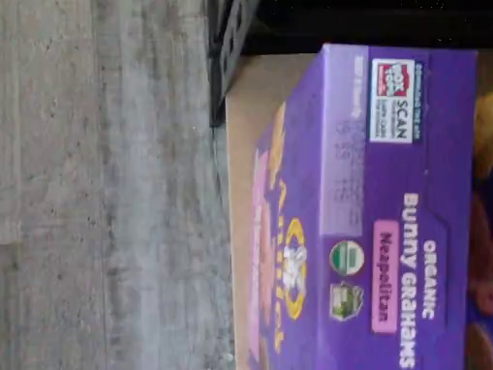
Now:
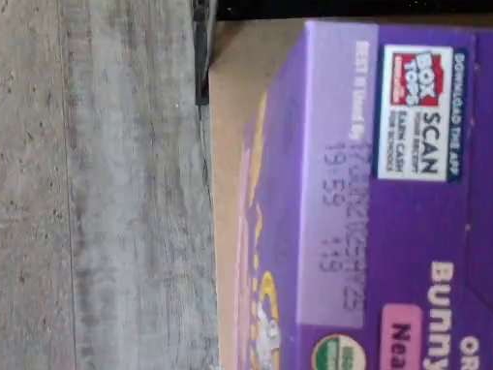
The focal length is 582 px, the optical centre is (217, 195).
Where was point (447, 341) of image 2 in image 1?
[415, 244]
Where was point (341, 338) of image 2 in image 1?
[348, 243]
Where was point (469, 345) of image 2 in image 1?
[429, 246]
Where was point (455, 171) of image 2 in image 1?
[417, 136]
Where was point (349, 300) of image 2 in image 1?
[353, 218]
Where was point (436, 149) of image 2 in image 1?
[405, 123]
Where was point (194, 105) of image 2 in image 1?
[208, 127]
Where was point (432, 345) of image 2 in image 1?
[406, 246]
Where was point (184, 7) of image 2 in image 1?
[200, 46]
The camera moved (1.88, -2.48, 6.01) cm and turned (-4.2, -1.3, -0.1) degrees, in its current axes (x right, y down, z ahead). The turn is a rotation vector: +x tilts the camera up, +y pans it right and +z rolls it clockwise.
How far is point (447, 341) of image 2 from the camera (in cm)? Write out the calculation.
Same point in image 1: (415, 244)
Lens distortion: small
Corrected for the turn = (415, 244) rotated by (4.2, 1.3, 0.1) degrees = (429, 202)
Disparity in y = 202 - 341 = -139 px
Pixels from centre = 202 - 195 = 7 px
Depth = (focal length * move down - pixels from centre * move ahead) / disparity = (582 * (-2.48) - 7 * 6.01) / (-139) = (-1443.36 - 42.07) / (-139) = -1485.43 / (-139) = 10.7 cm
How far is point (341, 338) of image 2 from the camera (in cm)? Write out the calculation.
Same point in image 1: (348, 243)
Lens distortion: small
Corrected for the turn = (348, 243) rotated by (4.2, 1.3, 0.1) degrees = (361, 201)
Disparity in y = 201 - 338 = -137 px
Pixels from centre = 201 - 195 = 6 px
Depth = (focal length * move down - pixels from centre * move ahead) / disparity = (582 * (-2.48) - 6 * 6.01) / (-137) = (-1443.36 - 36.06) / (-137) = -1479.42 / (-137) = 10.8 cm
